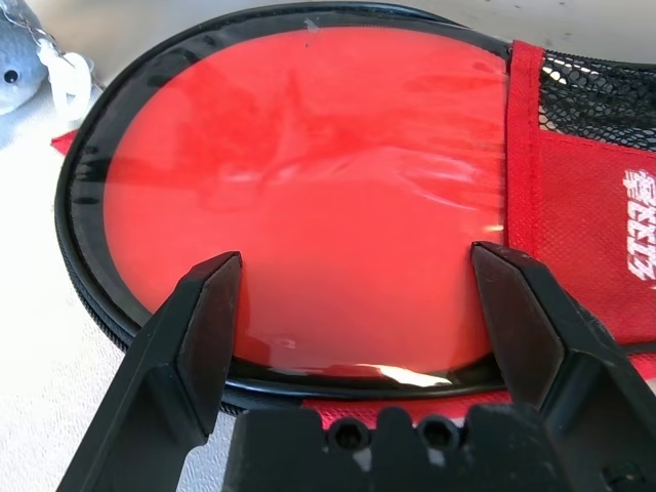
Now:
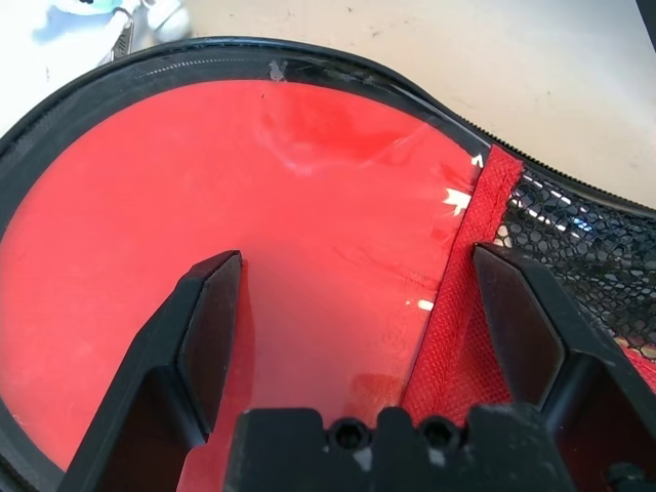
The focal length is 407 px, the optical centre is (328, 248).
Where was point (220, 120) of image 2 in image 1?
out of view
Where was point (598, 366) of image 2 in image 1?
on the gripper
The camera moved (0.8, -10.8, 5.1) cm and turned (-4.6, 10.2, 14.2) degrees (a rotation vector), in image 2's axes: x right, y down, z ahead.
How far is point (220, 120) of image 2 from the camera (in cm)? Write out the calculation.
Match in image 1: out of view, so can't triangulate
Estimated depth ≈ 14.3 cm
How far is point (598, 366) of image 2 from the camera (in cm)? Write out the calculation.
Match in image 1: it moves with the camera, so can't triangulate
Estimated depth ≈ 7.1 cm
